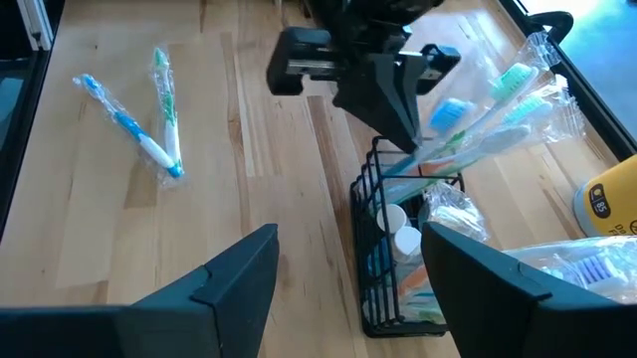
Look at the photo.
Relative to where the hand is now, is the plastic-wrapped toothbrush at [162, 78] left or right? left
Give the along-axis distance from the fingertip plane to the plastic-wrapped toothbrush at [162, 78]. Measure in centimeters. 32.4
